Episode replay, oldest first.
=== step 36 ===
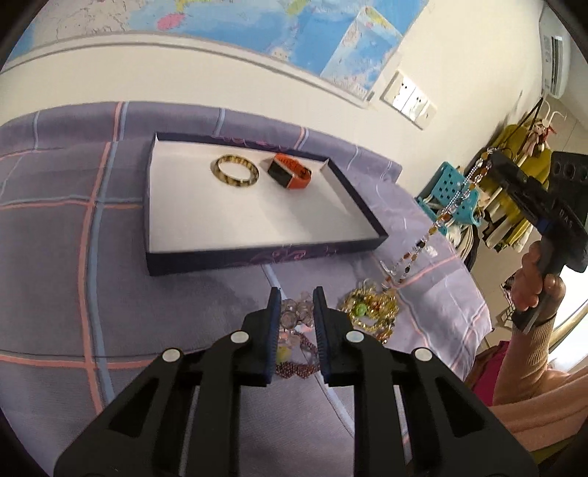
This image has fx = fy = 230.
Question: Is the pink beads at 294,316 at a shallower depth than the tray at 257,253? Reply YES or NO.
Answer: YES.

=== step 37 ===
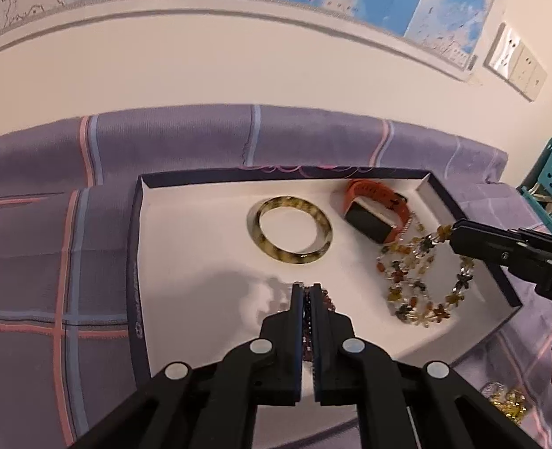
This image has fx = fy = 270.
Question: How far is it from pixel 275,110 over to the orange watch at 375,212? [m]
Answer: 0.145 m.

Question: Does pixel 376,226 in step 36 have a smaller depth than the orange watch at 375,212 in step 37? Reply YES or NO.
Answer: NO.

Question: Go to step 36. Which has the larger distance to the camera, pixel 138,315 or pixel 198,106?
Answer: Pixel 198,106.

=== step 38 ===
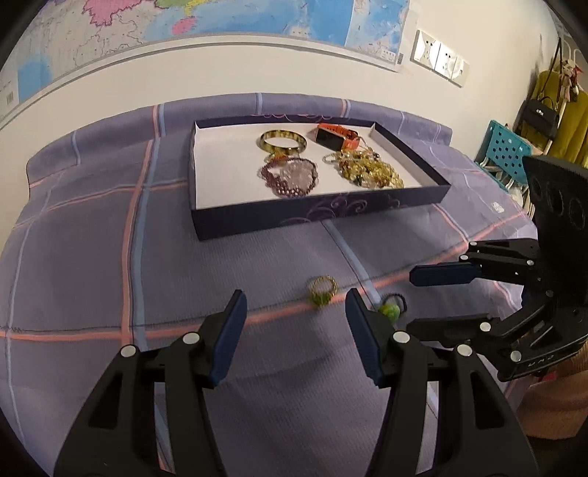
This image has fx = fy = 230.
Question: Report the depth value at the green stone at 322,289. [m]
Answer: 0.153 m.

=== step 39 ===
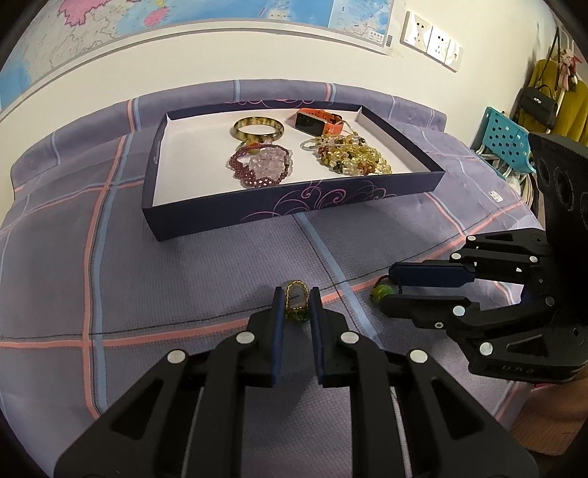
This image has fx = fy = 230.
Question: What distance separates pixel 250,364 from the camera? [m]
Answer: 0.069 m.

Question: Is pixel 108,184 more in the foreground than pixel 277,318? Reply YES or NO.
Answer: NO.

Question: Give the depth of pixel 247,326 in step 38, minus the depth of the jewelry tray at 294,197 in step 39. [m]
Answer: -0.033 m.

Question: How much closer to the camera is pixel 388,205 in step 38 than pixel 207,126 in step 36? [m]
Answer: 0.096 m.

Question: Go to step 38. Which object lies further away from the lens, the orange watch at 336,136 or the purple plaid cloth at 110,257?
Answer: The orange watch.

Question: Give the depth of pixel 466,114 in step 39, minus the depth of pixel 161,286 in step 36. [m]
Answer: 0.379 m.

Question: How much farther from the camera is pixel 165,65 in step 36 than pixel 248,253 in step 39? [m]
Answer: 0.069 m.

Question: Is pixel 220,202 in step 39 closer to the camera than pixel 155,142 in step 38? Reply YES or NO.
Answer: YES.

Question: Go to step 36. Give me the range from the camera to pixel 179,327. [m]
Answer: 0.139 m.

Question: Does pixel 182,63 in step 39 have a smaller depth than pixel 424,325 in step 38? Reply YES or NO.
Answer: NO.

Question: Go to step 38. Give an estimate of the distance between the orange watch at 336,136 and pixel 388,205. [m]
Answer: 0.126 m.

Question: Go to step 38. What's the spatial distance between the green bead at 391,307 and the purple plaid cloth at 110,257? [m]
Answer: 0.215 m.

